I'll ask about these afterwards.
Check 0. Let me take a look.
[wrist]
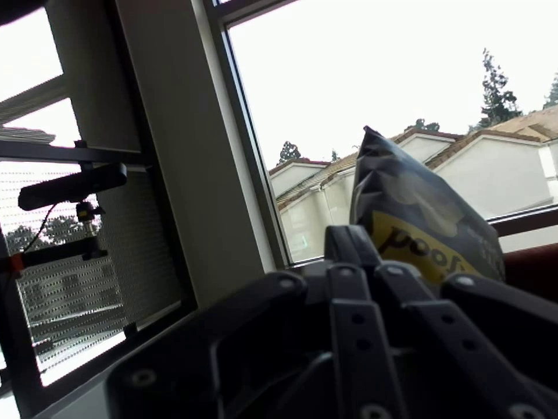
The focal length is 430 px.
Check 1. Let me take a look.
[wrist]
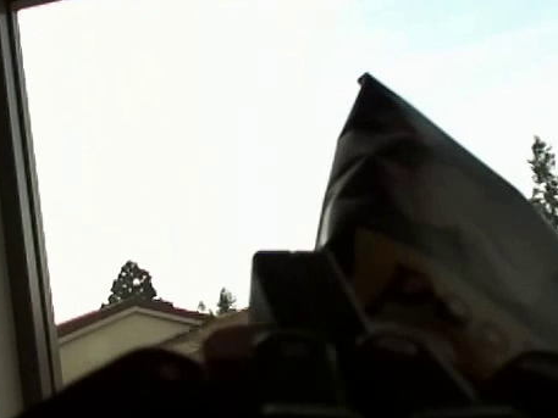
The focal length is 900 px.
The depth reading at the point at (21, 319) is 137 cm.
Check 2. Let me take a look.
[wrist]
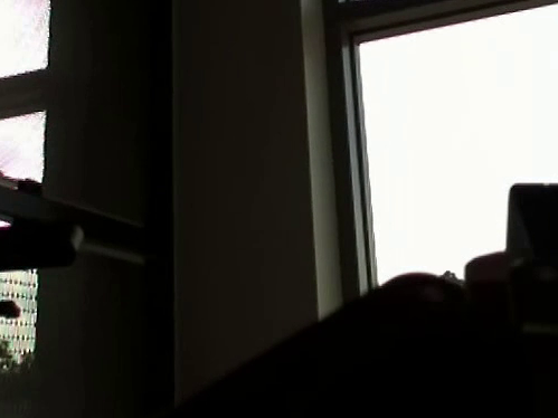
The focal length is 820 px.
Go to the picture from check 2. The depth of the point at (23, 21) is 123 cm.
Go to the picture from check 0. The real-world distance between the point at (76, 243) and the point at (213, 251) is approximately 70 cm.
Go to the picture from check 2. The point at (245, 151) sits 145 cm from the camera.
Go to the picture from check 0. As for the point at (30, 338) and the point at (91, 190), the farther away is the point at (30, 338).
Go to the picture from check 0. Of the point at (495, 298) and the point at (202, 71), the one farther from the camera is the point at (202, 71).
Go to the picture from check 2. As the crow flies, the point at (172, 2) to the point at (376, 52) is 40 cm.
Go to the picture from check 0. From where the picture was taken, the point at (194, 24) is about 135 cm away.
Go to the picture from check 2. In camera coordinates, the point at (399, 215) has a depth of 152 cm.
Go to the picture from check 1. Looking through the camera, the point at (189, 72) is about 153 cm away.
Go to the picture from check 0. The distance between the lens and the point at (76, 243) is 71 cm.
